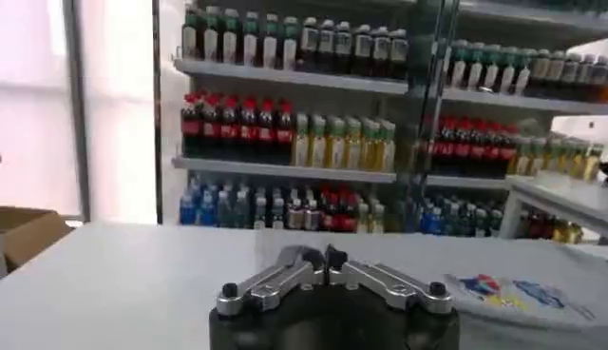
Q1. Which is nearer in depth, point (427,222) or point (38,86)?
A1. Point (427,222)

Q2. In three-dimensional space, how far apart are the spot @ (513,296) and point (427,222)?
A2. 1.01 meters

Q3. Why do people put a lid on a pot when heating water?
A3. A lid keeps the heat in, so the water boils faster.

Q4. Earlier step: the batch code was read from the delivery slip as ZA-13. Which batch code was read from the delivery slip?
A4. The batch code was ZA-13.

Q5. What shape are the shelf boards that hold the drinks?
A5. They are long, straight and rectangular.

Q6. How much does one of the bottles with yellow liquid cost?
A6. Can't tell from the photo.

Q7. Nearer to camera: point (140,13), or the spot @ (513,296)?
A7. The spot @ (513,296)

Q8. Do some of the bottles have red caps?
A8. Yes, some do.

